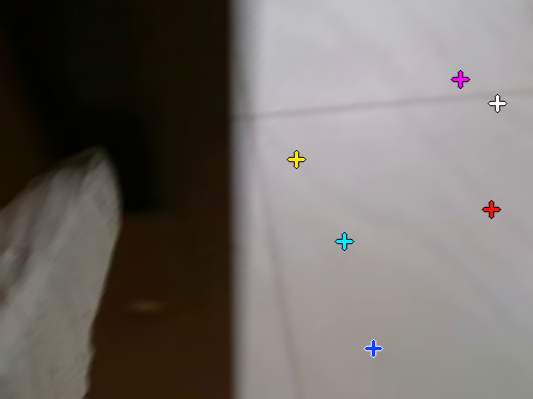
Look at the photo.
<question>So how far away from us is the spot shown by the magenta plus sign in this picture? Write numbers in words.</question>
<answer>Five feet</answer>
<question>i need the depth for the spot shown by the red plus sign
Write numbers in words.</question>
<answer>Four feet</answer>
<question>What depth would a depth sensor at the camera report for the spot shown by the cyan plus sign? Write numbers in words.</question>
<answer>Four feet</answer>
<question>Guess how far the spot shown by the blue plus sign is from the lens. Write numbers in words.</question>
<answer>Four feet</answer>
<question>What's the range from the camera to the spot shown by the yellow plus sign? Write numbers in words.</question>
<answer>Four feet</answer>
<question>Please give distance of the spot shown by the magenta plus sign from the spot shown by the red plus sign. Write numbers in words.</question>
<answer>One foot</answer>
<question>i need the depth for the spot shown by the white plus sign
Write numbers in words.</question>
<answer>Five feet</answer>
